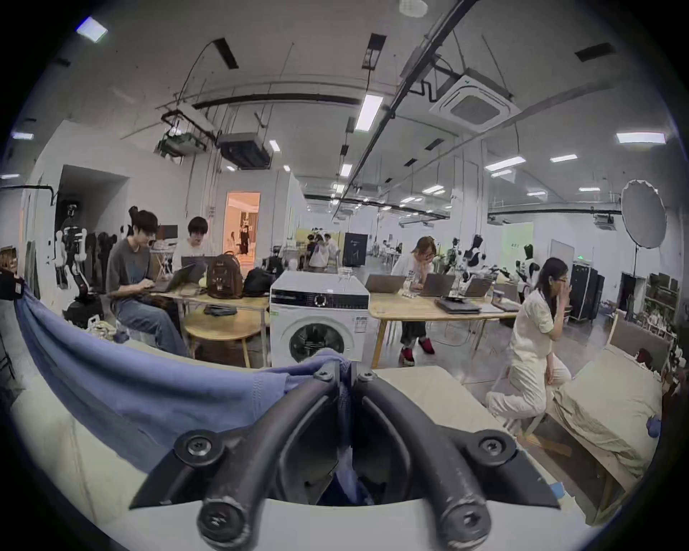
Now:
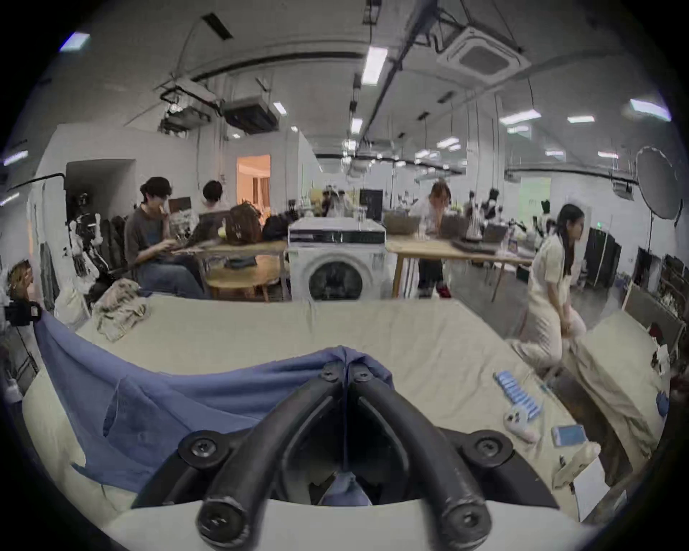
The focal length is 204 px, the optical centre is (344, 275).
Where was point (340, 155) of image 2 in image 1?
[328, 197]
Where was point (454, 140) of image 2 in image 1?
[439, 187]
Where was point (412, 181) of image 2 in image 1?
[397, 225]
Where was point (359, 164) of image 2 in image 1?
[345, 207]
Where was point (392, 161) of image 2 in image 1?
[378, 205]
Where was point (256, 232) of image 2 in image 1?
[237, 287]
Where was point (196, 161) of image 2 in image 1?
[188, 190]
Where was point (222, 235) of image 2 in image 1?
[202, 286]
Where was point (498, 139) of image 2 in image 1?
[482, 185]
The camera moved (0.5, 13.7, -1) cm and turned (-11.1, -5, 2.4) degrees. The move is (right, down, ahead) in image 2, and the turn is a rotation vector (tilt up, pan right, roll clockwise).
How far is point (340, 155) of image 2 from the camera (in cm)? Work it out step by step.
Match in image 1: (328, 197)
Lens distortion: too large to triangulate
Estimated depth ≈ 662.3 cm
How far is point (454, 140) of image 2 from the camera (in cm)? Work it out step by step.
Match in image 1: (439, 187)
Lens distortion: too large to triangulate
Estimated depth ≈ 551.4 cm
